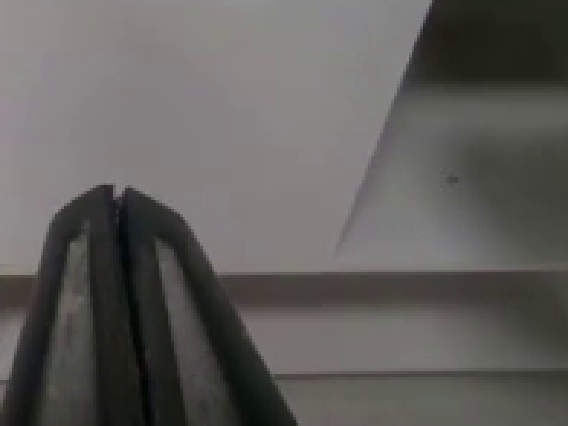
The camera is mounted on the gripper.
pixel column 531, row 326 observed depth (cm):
74.0
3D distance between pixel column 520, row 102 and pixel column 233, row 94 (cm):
29.9
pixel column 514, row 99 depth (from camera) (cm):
70.8
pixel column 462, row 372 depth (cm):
71.2
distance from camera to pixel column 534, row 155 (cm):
68.2
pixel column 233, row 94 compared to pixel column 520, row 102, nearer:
pixel column 233, row 94
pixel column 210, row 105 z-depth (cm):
47.1
